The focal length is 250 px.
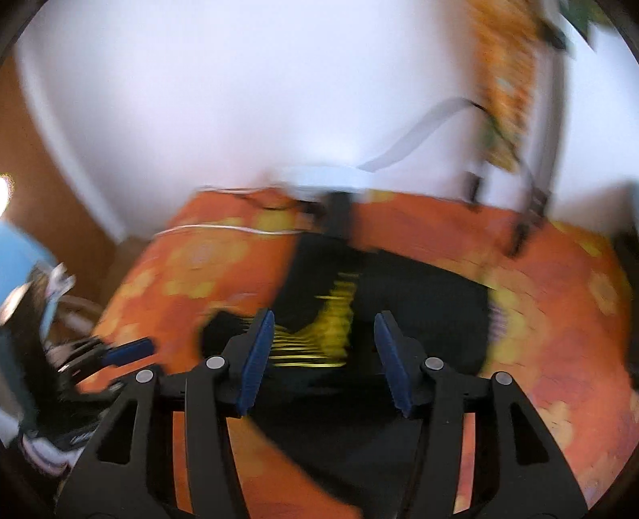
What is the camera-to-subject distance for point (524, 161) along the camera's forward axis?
0.207 m

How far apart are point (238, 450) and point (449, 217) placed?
0.371m

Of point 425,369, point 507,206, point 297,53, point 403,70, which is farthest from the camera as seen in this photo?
point 507,206

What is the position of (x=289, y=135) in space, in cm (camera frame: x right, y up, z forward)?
(-4.3, 17.8, 32.5)

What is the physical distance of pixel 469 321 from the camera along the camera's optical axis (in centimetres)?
19.1

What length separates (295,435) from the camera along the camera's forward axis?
176 mm

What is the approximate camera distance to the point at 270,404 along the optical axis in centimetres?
20.0

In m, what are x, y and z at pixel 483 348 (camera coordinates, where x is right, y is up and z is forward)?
(0.143, -0.079, 0.172)

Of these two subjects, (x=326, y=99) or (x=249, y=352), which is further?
(x=326, y=99)

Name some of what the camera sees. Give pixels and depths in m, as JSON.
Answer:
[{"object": "pants", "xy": [401, 304], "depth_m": 0.221}]

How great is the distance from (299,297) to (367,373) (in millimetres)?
107

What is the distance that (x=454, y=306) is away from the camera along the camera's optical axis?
0.206 meters

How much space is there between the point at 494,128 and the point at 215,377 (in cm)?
30.2

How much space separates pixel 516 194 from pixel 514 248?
0.073m

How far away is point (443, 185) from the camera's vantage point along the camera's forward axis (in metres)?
0.286

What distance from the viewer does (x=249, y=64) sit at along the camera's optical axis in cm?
25.0

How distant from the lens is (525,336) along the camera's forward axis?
0.178 m

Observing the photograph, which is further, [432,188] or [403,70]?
[432,188]
